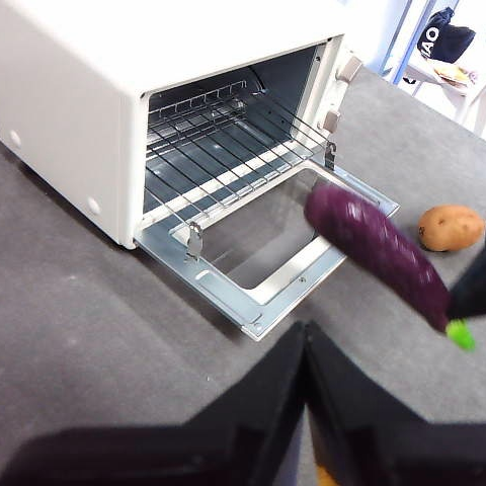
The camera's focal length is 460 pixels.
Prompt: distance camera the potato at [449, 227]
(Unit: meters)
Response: About 0.593 meters

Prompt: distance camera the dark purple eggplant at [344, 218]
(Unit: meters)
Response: About 0.319 meters

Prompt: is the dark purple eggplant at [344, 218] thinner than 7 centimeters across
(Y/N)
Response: Y

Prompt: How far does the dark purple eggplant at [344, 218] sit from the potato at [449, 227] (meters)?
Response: About 0.316 meters

